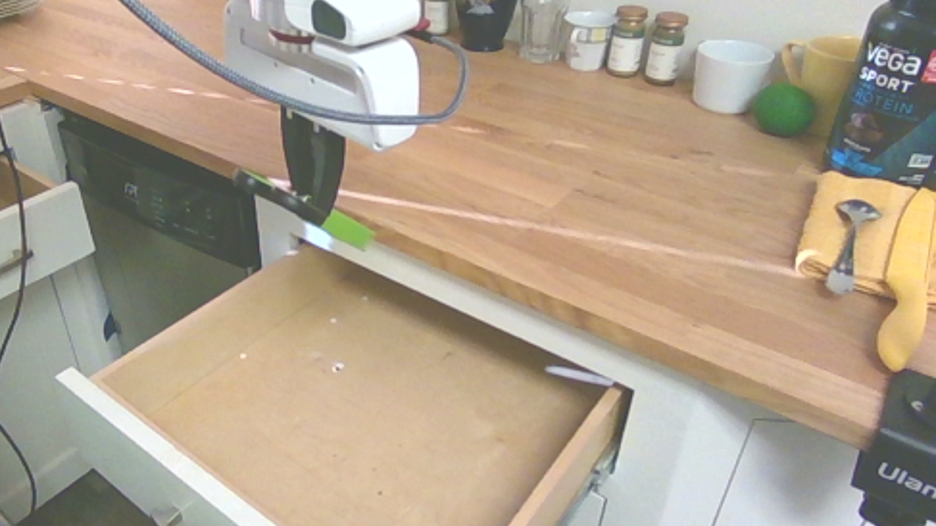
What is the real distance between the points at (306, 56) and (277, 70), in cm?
3.9
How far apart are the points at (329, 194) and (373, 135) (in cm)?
11.5
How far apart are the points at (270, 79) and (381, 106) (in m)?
0.131
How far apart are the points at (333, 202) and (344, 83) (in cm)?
13.8
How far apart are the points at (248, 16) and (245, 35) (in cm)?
2.3
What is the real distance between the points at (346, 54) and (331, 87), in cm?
4.4
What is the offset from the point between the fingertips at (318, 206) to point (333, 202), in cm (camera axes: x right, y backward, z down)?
1.4, 0.9, -0.3
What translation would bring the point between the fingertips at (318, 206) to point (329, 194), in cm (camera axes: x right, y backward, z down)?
1.1, 1.9, -0.9
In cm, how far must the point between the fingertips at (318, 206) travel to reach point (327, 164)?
5.7
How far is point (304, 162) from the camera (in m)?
0.635
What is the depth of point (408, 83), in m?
0.529
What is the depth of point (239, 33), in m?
0.618
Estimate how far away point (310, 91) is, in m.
0.575
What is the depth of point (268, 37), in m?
0.594
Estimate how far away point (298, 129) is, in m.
0.618
